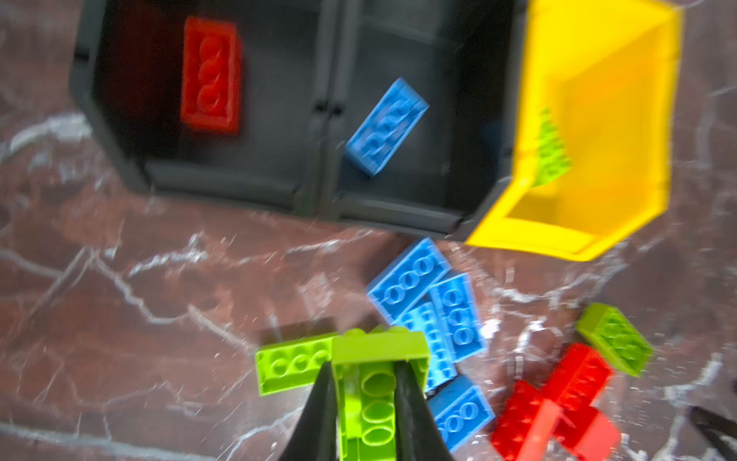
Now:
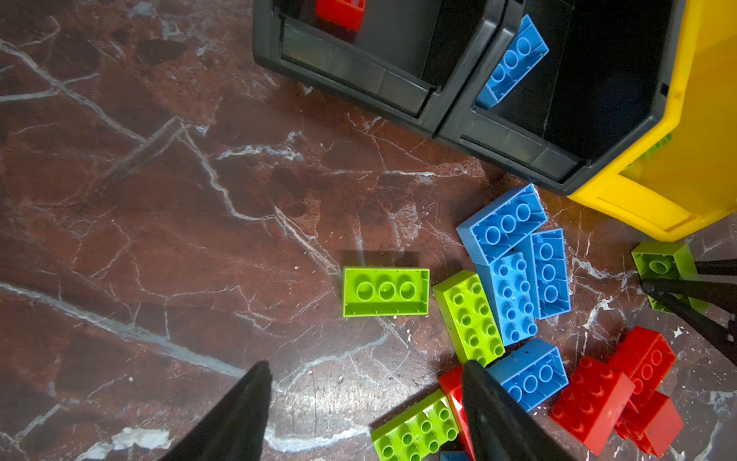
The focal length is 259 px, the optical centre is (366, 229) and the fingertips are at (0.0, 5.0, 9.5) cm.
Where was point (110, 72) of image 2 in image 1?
[21, 222]
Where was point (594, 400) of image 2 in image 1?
[522, 427]
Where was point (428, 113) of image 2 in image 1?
[300, 207]
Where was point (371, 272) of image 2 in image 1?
[283, 349]
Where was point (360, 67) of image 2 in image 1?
[225, 184]
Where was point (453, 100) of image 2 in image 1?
[314, 196]
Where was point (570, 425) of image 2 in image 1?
[503, 452]
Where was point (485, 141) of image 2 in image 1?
[366, 214]
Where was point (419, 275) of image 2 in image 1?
[331, 342]
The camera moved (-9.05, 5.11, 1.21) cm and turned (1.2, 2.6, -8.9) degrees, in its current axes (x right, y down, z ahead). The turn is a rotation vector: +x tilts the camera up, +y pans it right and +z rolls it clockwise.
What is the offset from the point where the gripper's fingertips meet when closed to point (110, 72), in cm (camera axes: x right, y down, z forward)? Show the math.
Match in image 1: (21, 222)
Lens distortion: small
With the camera's turn undone = (21, 222) rotated by (-1.2, -2.6, 8.9) degrees = (-7, 170)
Shift in x = -7 − 110 = -117 px
Pixels from centre = -7 − 366 = -373 px
Depth = (focal length × move right − pixels from centre × move ahead) ÷ shift = (259 × (-9.05) − (-373) × 1.21) ÷ (-117) = (-2343.95 − (-451.33)) ÷ (-117) = -1892.62 ÷ (-117) = 16.2 cm
Right of the camera ≈ -16.1 cm
Down from the camera ≈ -9.2 cm
From the fingertips = (right, down, depth) − fingertips = (-16.1, -9.2, 16.2) − (0.0, 5.0, 9.5) = (-16.1, -14.2, 6.7) cm
If I closed now, would that point be between the fingertips? no
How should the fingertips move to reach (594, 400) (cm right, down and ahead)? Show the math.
Match in image 1: (522, 427)
Lens distortion: small
With the camera's turn undone = (522, 427) rotated by (-1.2, -2.6, 8.9) degrees = (477, 452)
Shift in x = 477 − 594 = -117 px
Pixels from centre = 477 − 366 = 111 px
Depth = (focal length × move right − pixels from centre × move ahead) ÷ shift = (259 × (-9.05) − 111 × 1.21) ÷ (-117) = (-2343.95 − 134.31) ÷ (-117) = -2478.26 ÷ (-117) = 21.2 cm
Right of the camera ≈ 18.8 cm
Down from the camera ≈ 13.2 cm
From the fingertips = (right, down, depth) − fingertips = (18.8, 13.2, 21.2) − (0.0, 5.0, 9.5) = (18.8, 8.2, 11.7) cm
If I closed now, would that point be between the fingertips? no
